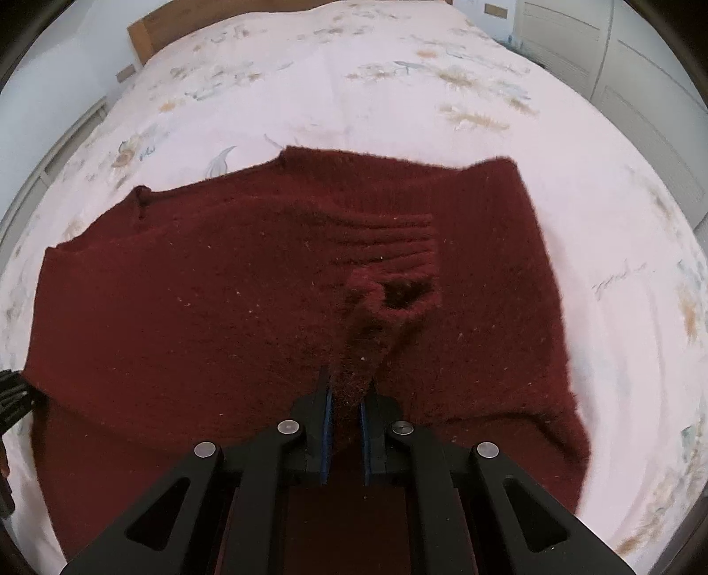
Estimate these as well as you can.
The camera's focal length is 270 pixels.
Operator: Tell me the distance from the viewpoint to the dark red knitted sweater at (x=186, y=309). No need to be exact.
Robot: 13cm
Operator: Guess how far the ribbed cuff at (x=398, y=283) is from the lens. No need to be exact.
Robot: 13cm
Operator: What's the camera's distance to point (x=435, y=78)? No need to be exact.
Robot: 28cm
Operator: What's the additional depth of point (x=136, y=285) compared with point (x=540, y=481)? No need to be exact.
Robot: 6cm
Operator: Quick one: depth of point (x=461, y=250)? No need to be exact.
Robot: 14cm
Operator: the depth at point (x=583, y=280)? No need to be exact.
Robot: 14cm
